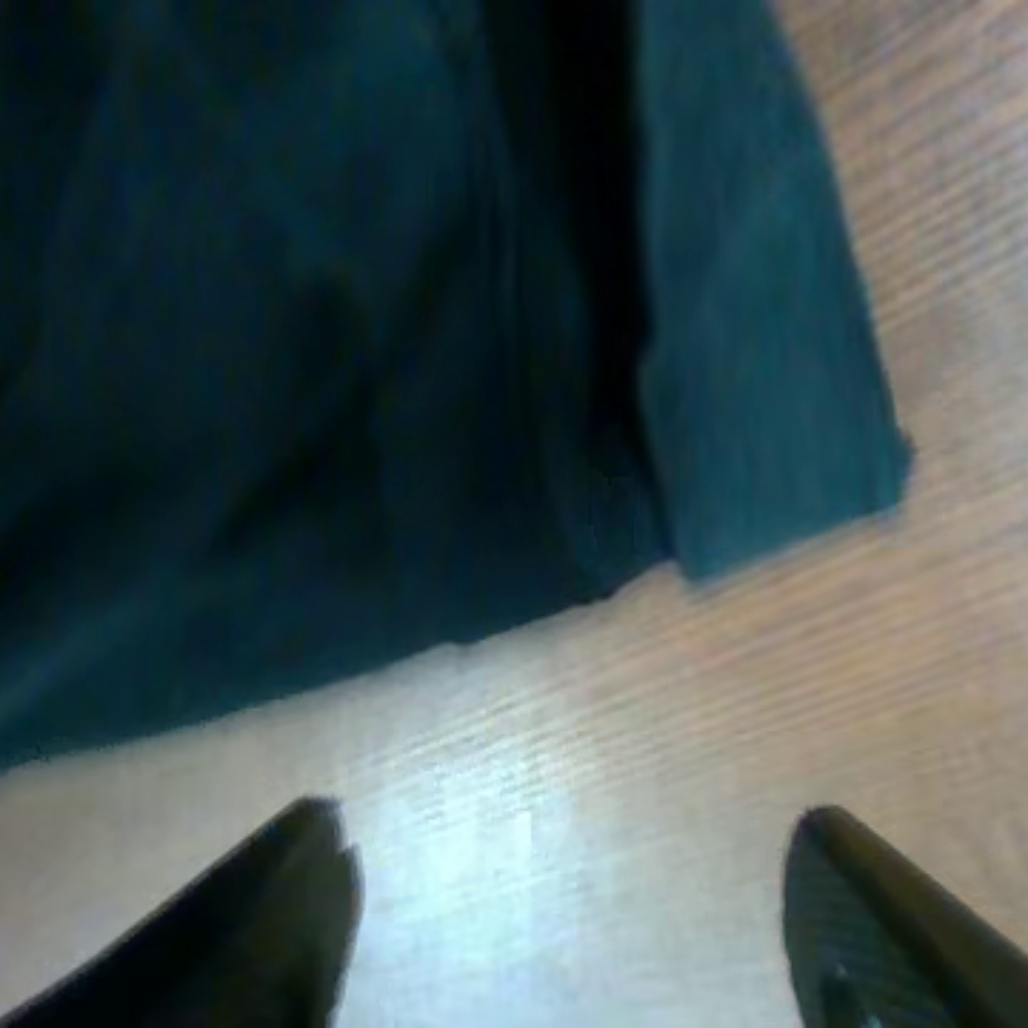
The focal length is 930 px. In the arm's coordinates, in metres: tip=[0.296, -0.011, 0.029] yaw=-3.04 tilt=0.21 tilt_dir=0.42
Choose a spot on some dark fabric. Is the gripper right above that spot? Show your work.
Dark fabric: at (255, 329)
Going straight down, the gripper lands at: (627, 625)
Offset right in the picture ~ -0.050 m
Offset up in the picture ~ 0.039 m
Picture right, in the arm's axes = (cos(yaw), sin(yaw)) = (cos(-3.04), sin(-3.04)) = (-0.995, -0.101)
Picture up, in the arm's axes = (-sin(yaw), cos(yaw)) = (0.101, -0.995)
Move = offset right * picture right + offset up * picture up = -0.050 * (-0.995, -0.101) + 0.039 * (0.101, -0.995) = (0.054, -0.034) m
Goal = tip + move = (0.296, -0.011) + (0.054, -0.034) = (0.350, -0.045) m
Length of the move = sqrt(0.054**2 + (-0.034)**2) = 0.064 m
Lined up (within 0.02 m)? 0.064 >= 0.02, so no
